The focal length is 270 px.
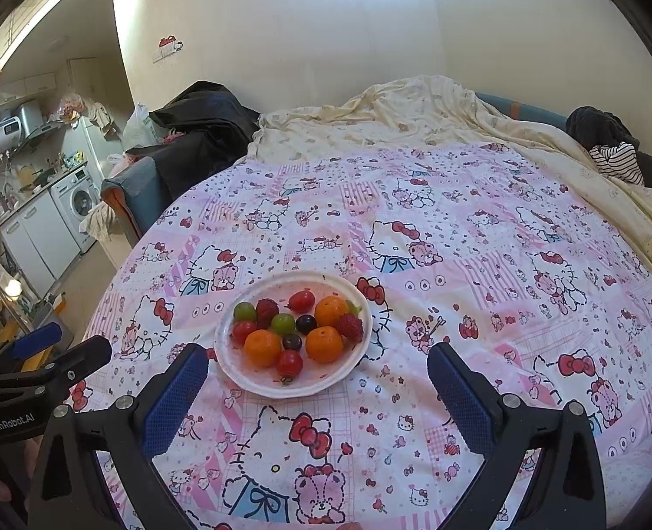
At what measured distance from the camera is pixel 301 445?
216mm

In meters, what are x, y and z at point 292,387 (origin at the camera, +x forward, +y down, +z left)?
(0.268, 0.132, 0.035)

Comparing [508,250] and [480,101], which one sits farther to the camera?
[480,101]

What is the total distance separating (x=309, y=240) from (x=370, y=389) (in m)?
0.299

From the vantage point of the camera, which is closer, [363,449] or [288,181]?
[363,449]

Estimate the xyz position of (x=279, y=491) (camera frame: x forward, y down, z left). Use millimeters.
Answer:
(169, 198, 39)

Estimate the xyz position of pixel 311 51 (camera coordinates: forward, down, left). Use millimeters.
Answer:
(1206, -1256, 73)

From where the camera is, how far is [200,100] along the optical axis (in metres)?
1.025

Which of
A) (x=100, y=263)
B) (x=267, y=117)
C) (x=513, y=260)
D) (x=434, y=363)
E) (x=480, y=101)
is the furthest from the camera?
(x=100, y=263)

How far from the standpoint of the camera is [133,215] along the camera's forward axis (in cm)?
50.6

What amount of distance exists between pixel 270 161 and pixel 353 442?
923 millimetres

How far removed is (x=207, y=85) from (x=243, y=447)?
1.587 m

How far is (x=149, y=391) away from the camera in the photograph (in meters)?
0.071

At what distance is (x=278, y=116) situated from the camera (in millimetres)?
1376

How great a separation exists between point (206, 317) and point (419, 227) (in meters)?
0.379

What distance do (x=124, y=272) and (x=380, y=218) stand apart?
0.507 metres

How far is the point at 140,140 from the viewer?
2.943 feet

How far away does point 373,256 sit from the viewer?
1.368 feet

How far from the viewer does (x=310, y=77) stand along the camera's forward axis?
130.8 centimetres

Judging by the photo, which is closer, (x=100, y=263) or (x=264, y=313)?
(x=264, y=313)

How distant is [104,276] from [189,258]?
5.577 feet

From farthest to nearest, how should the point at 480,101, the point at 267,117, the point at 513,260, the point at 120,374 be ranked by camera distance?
1. the point at 267,117
2. the point at 480,101
3. the point at 513,260
4. the point at 120,374

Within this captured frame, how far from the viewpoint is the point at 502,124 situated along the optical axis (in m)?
0.809
